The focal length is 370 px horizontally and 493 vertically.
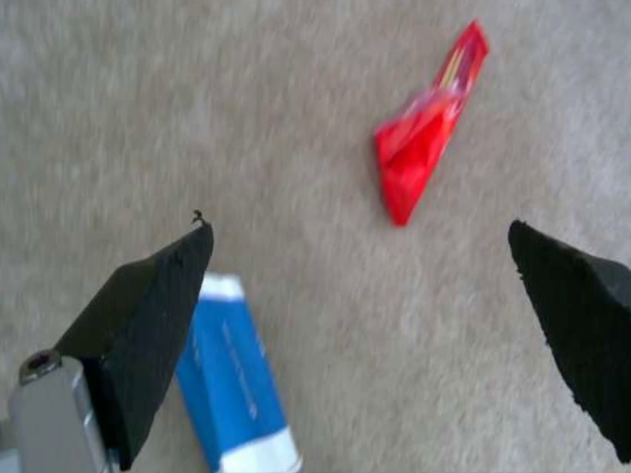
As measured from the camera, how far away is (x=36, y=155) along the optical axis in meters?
0.28

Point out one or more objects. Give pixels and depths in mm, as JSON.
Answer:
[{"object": "red wrapper", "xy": [424, 137], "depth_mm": 357}, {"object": "blue pack", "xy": [231, 387], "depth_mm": 259}]

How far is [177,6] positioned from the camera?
1.091 feet

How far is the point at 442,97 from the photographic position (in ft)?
1.24

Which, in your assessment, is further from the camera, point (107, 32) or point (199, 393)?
point (107, 32)

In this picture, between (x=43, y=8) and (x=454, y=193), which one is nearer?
(x=43, y=8)

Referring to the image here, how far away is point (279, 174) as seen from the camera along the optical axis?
0.34 m

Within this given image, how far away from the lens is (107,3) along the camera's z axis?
312mm

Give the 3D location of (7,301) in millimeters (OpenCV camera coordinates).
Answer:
(-209, 33, 255)

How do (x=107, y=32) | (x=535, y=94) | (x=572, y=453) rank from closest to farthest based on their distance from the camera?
(x=107, y=32) < (x=572, y=453) < (x=535, y=94)

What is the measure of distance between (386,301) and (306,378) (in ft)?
0.32

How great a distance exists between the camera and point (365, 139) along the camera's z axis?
37.7 cm

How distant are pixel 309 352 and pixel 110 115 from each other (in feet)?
0.72

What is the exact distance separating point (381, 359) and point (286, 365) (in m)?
0.09

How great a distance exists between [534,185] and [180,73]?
429 mm

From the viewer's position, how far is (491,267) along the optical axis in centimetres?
40.7

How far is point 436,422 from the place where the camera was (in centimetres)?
34.8

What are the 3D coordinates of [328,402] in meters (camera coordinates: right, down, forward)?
(0.012, 0.109, 0.316)
